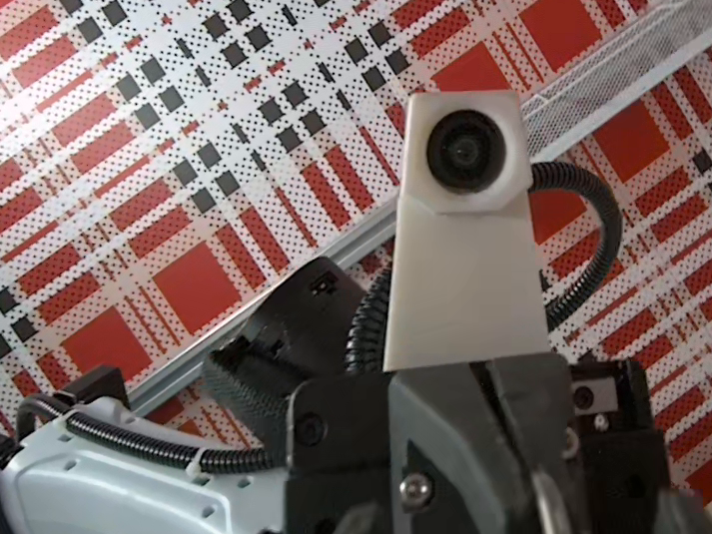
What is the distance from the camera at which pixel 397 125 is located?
745 millimetres

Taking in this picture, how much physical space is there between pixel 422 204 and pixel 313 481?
0.070 meters

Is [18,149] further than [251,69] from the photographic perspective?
Yes

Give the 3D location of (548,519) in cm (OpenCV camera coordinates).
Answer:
(3.0, 3.7, 10.6)

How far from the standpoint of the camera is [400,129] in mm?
746

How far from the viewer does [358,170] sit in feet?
2.492

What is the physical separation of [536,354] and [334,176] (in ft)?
2.011

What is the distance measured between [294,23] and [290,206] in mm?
189

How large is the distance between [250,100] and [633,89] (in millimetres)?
416

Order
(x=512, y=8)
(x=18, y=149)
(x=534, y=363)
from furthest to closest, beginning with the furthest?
(x=18, y=149)
(x=512, y=8)
(x=534, y=363)

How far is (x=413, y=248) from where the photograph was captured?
0.600 feet

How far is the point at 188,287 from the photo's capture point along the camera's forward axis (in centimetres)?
81.3

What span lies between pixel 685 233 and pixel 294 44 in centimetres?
48.1

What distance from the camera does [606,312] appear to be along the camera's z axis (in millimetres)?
730

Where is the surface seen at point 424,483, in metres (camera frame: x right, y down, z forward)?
(0.017, 0.045, 0.158)

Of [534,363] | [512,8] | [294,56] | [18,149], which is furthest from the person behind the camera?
[18,149]

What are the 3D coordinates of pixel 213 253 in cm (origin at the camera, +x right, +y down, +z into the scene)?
(-14.7, -2.0, 80.2)

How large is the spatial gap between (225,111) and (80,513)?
0.461 m

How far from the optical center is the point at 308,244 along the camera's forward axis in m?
0.782

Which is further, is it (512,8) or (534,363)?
(512,8)

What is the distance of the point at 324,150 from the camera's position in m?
0.764

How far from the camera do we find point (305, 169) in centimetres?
77.1

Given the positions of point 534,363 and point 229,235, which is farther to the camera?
point 229,235
